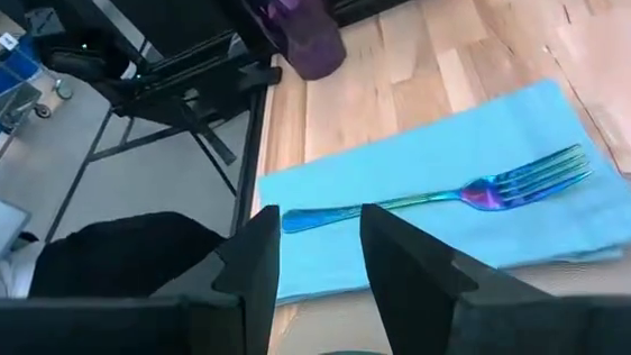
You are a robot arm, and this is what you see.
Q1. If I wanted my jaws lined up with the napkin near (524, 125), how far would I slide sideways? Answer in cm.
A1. Right: 14.6 cm.

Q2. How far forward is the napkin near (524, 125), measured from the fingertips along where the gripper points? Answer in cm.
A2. 13.1 cm.

